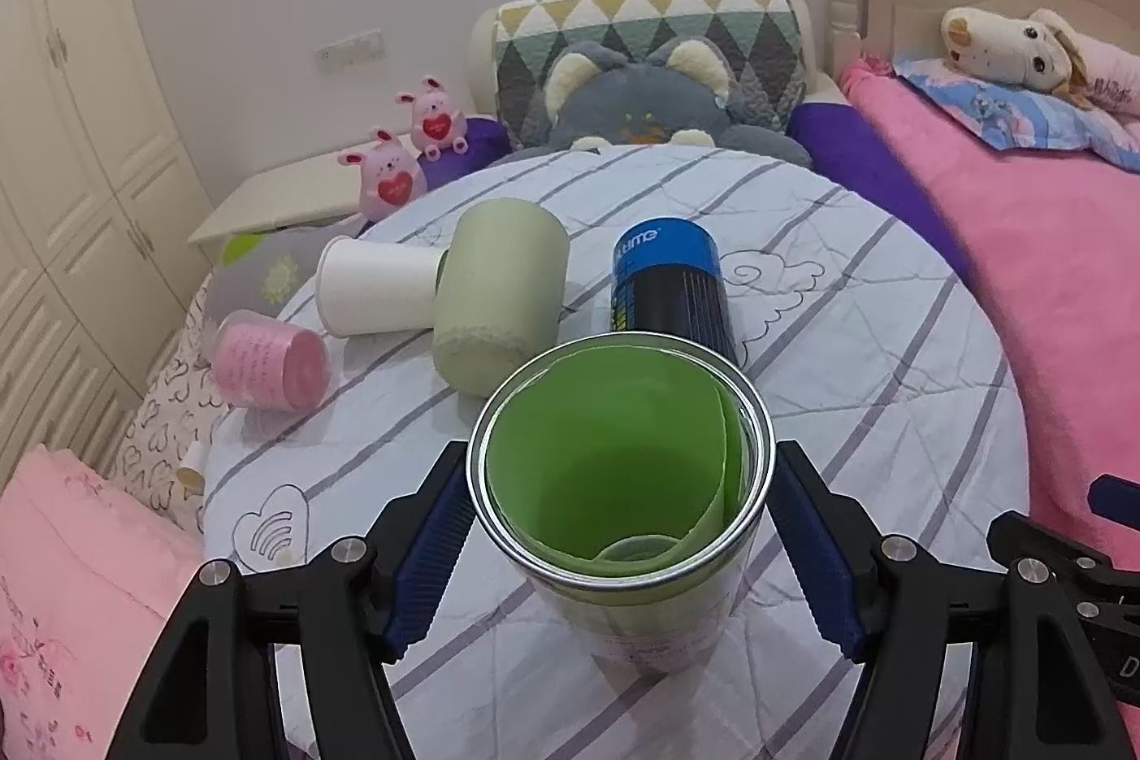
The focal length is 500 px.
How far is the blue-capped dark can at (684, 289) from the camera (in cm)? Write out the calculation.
True span ≈ 5.8 cm
Edge pixels: (612, 286), (724, 292)
Span in the image = √((724 - 612)² + (292 - 286)²) = 112 px
Distance from the camera = focal length · true span / span in the image = 500 · 5.8 / 112 = 25.9 cm
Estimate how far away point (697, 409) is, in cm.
12.0
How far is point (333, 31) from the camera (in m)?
1.059
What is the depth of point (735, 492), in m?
0.096
